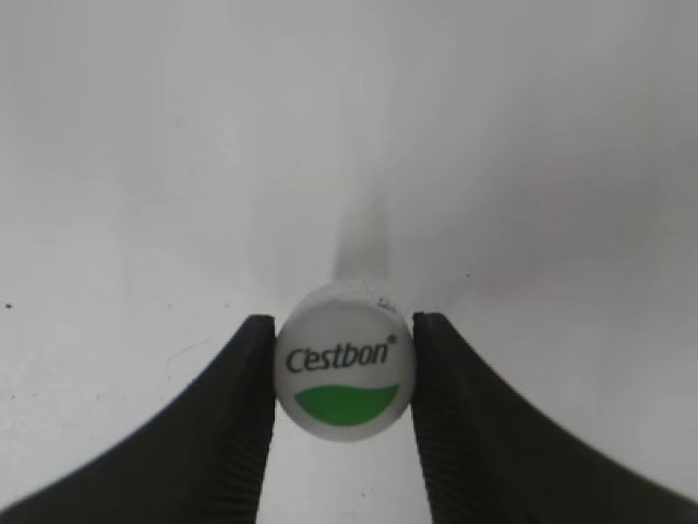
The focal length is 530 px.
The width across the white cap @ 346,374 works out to 2.8 cm.
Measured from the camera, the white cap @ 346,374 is 10.8 cm away.
